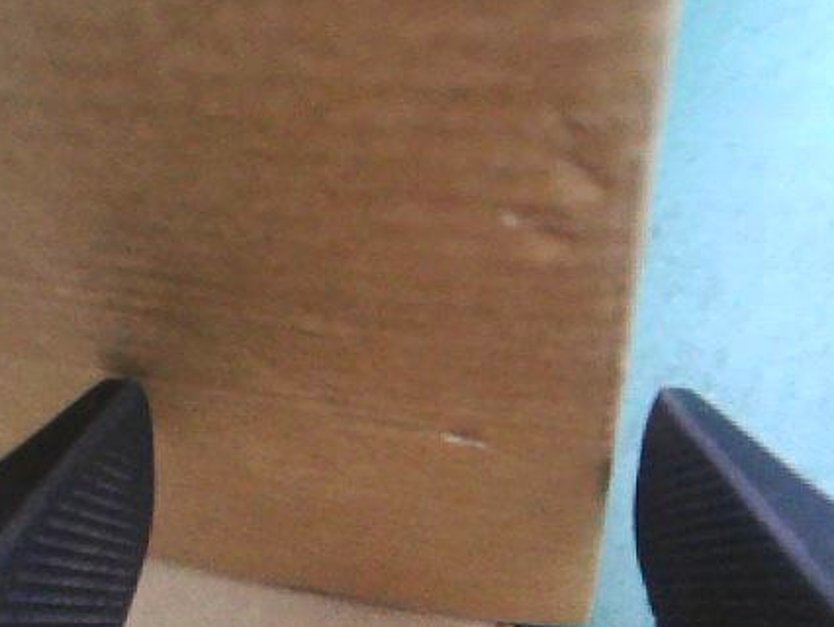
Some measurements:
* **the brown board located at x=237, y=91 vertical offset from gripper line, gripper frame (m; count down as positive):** -0.054
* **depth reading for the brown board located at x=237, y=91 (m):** 0.078
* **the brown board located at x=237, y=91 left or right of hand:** left
